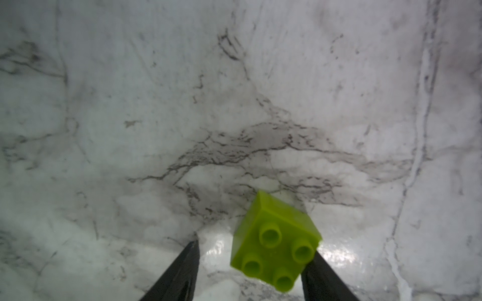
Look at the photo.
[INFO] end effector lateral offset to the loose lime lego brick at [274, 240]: right by 1 cm
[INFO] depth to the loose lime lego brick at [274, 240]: 7 cm
